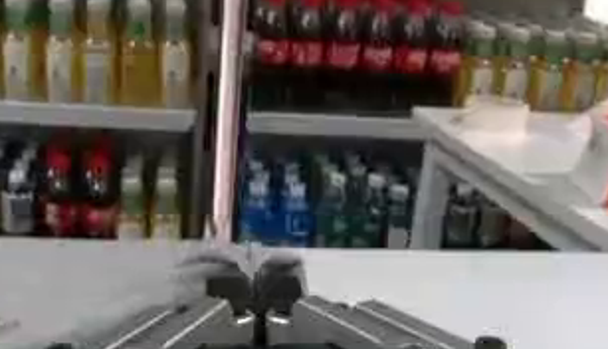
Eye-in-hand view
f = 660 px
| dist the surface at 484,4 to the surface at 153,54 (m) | 0.88 |
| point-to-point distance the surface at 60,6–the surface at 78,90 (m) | 0.16 |
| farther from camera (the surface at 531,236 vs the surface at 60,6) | surface at 531,236 |
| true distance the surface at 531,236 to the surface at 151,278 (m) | 1.15 |
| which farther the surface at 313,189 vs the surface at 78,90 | surface at 313,189 |
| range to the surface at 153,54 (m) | 1.21 |
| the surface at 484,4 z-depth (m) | 1.66 |
